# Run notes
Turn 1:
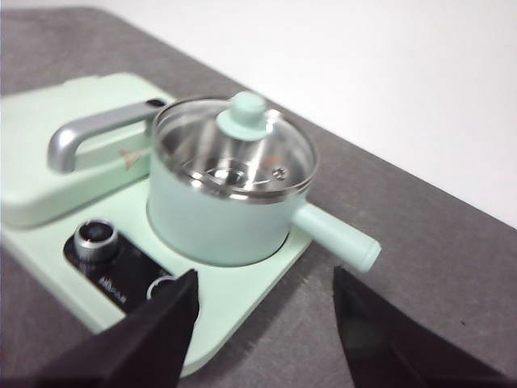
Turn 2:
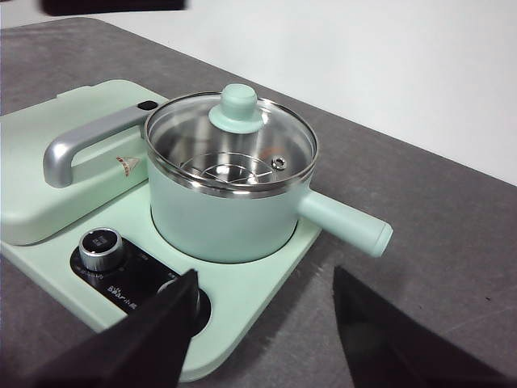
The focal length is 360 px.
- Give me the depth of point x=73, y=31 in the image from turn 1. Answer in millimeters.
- 780 mm.
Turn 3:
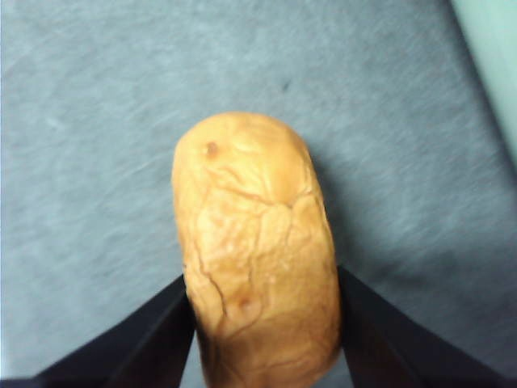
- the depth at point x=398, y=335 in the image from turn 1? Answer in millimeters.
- 80 mm.
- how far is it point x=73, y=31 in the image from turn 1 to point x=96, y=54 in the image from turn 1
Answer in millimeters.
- 116 mm.
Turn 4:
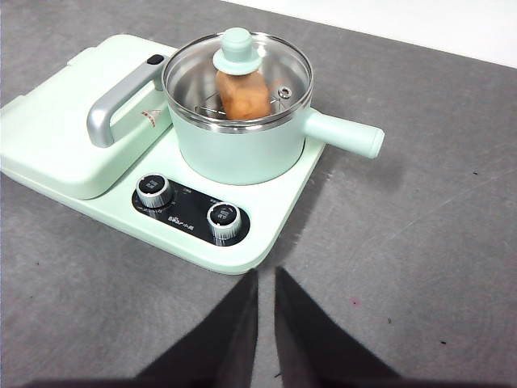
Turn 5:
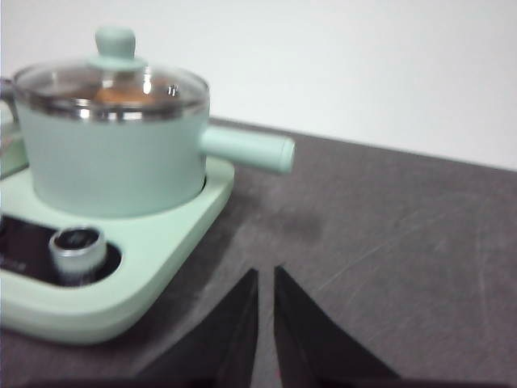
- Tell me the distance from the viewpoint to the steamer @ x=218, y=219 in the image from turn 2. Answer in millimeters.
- 294 mm.
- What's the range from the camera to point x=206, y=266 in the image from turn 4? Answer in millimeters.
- 361 mm.
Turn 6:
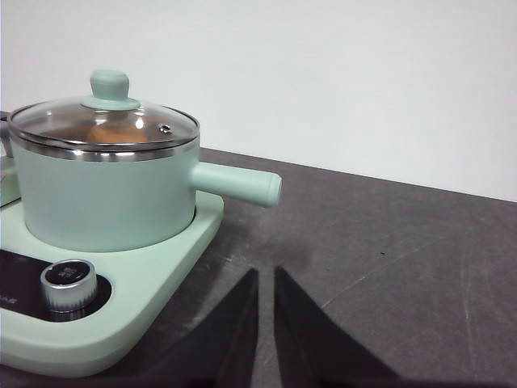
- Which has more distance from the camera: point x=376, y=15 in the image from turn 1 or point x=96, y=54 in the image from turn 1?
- Point x=96, y=54 in the image from turn 1.
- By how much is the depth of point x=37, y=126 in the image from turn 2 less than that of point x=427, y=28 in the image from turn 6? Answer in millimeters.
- 237 mm.
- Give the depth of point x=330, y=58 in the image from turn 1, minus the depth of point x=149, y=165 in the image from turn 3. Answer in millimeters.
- 536 mm.
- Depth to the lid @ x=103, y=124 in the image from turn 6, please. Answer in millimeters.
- 288 mm.
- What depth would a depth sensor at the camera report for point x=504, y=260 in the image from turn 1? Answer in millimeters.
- 552 mm.
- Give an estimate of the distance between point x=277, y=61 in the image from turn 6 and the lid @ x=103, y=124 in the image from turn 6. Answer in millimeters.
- 469 mm.
